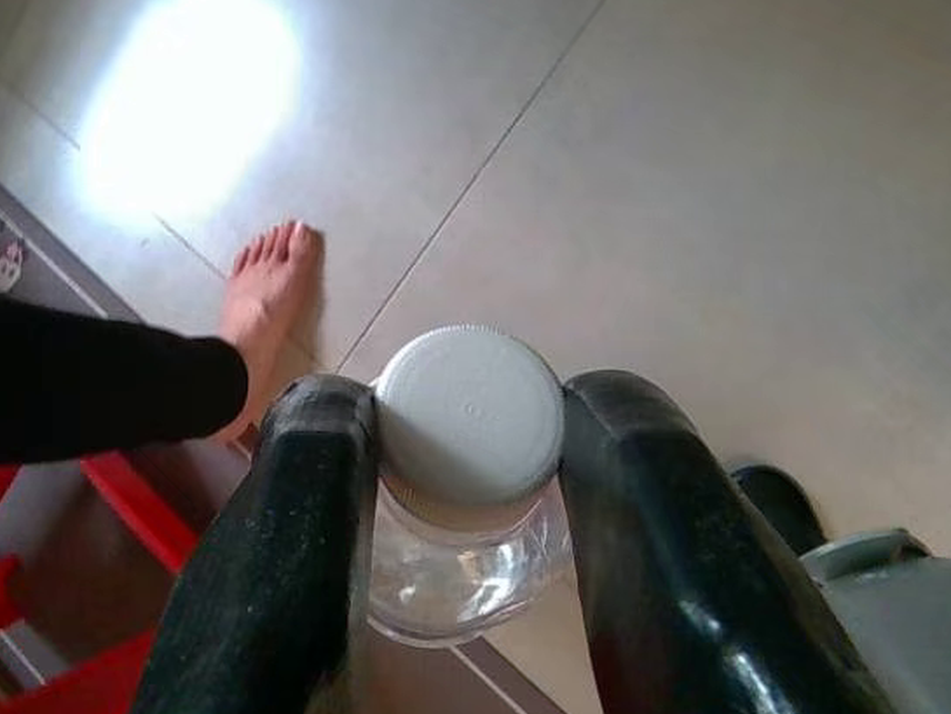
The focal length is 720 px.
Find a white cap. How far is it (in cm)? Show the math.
Pixel: (468, 398)
Edge pixels: (469, 327), (469, 531)
Size in the image = 531 - 327 = 204 px
Physical size ≈ 2.7 cm
Depth = focal length * physical size / size in the image = 720 * 2.7 / 204 = 9.5 cm
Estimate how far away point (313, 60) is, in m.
0.71
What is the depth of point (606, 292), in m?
0.62
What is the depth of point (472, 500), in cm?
9.2
